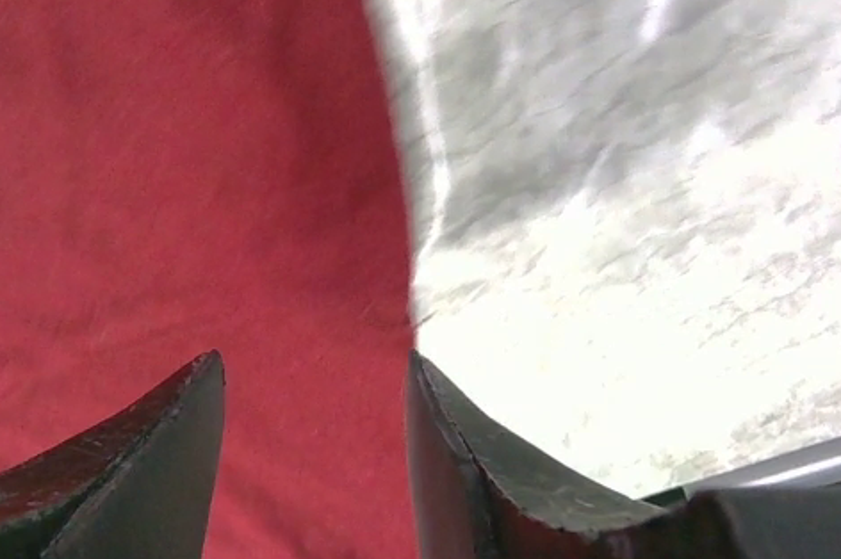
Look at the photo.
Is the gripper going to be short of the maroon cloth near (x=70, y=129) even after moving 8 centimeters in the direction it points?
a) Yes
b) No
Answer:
b)
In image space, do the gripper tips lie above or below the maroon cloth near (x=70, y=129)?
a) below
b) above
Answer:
a)
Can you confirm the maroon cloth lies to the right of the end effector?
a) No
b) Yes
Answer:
a)
